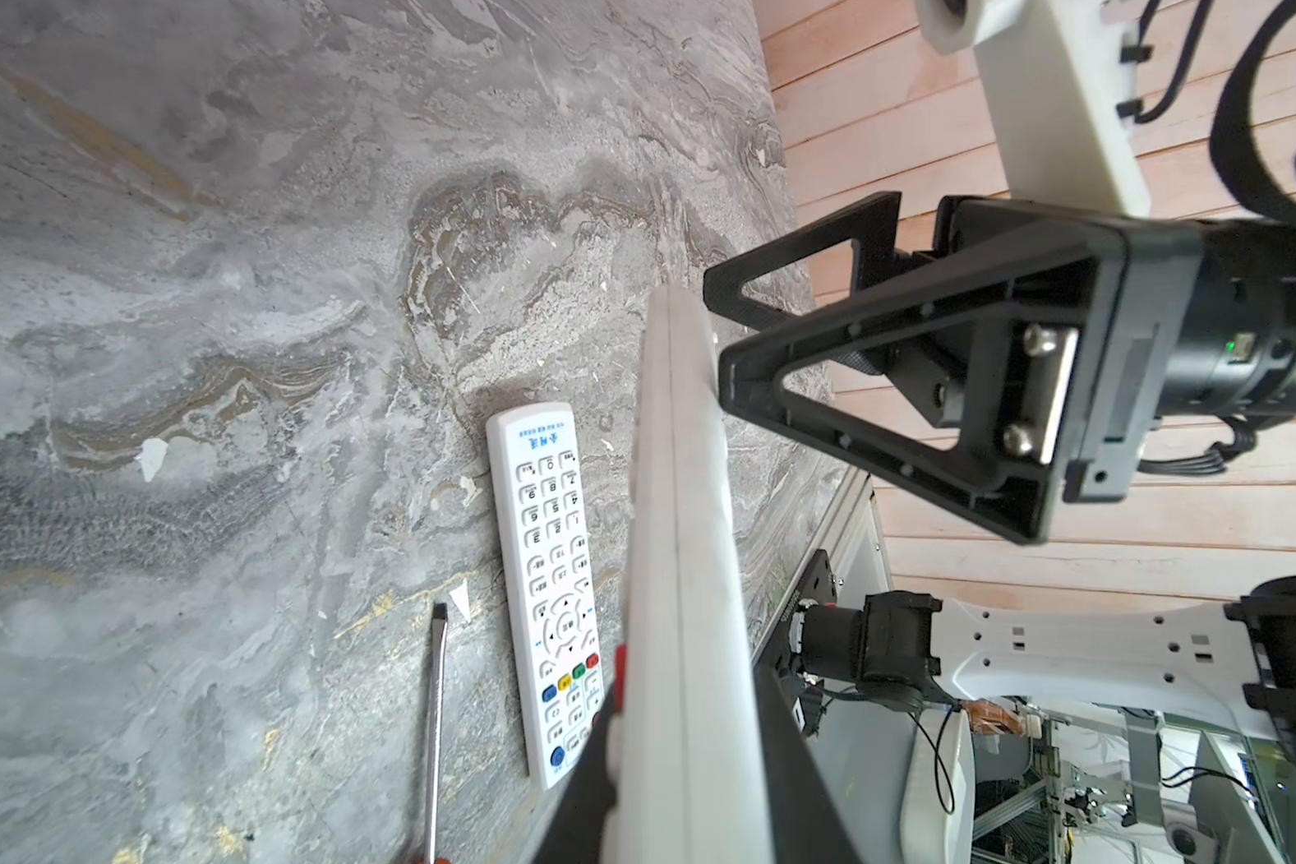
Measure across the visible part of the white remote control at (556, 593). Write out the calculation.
Physical span ~ 4.7 cm
Edge pixels: (508, 600), (593, 589)
Span in the image = sqrt((593 - 508)**2 + (600 - 589)**2) = 86 px
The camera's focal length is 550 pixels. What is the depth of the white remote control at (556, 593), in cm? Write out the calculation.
Distance = focal length * physical span / span in the image = 550 * 4.7 / 86 = 30.1 cm
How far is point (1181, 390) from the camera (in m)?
0.156
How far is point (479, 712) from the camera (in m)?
0.270
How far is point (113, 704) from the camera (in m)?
0.169
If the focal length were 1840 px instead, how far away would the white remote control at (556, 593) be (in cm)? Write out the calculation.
Distance = focal length * physical span / span in the image = 1840 * 4.7 / 86 = 100.6 cm
